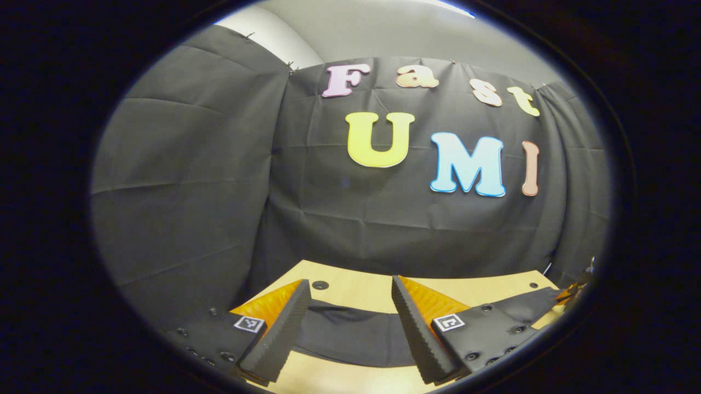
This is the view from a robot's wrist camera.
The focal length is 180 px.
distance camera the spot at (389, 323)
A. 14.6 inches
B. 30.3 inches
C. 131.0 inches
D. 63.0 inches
A.
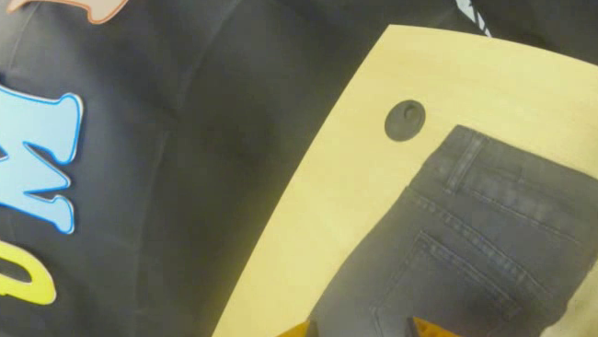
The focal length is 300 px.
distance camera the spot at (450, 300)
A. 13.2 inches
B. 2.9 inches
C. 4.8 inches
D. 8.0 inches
D.
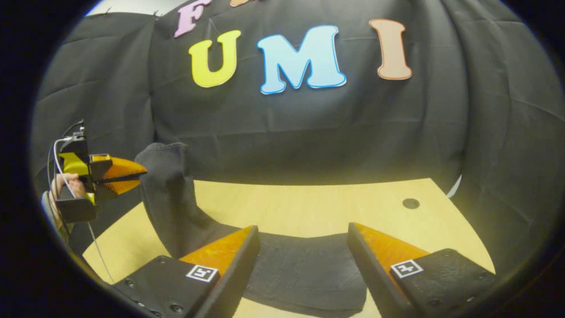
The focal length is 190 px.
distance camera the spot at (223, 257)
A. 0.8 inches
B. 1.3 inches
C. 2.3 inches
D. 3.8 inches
D.
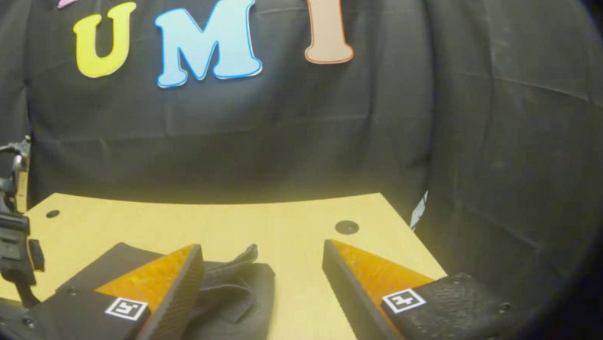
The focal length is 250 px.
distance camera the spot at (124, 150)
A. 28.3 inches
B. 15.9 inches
A.
